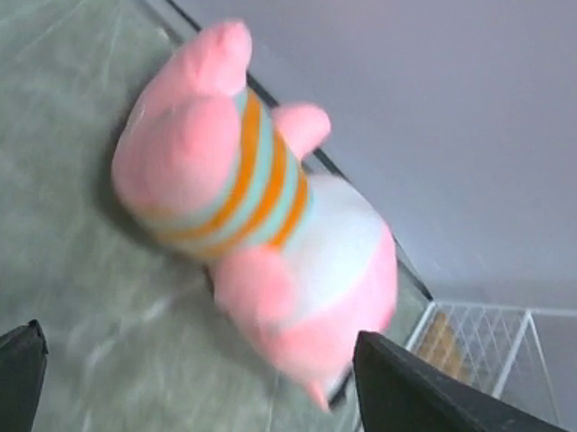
What distance is the point at (174, 194) from the camera at?
Answer: approximately 223 mm
What distance is the point at (20, 200) from the camera at?
Answer: approximately 235 mm
What distance is the point at (33, 80) from the camera at?
Answer: approximately 242 mm
